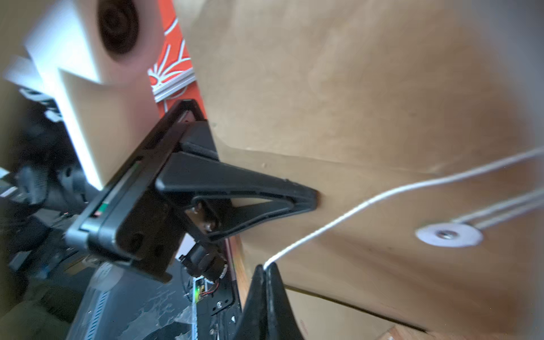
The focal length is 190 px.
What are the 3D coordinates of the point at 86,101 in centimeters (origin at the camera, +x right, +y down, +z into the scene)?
(-7.3, -2.5, 7.8)

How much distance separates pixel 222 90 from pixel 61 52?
5.3cm

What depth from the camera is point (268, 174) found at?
0.093 metres

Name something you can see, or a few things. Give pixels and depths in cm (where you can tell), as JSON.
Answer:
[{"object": "string", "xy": [383, 197]}, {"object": "disc", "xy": [448, 234], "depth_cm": 8.8}]

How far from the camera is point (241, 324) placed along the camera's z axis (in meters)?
0.061

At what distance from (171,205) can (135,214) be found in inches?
0.71

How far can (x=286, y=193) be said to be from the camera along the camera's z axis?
9.2 centimetres

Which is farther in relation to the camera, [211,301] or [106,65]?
[211,301]

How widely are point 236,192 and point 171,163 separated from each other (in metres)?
0.037

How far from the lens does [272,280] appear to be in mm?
78

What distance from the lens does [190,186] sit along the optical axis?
9.2 centimetres

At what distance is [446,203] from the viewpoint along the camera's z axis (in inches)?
2.90

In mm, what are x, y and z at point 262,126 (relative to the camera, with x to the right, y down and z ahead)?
(-1, -13, 70)

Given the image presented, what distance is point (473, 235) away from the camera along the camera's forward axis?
0.274ft

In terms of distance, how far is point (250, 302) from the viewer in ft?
0.226

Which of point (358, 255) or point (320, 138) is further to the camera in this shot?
point (358, 255)

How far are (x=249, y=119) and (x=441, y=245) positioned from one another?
11.2cm

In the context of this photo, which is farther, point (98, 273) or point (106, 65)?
point (98, 273)
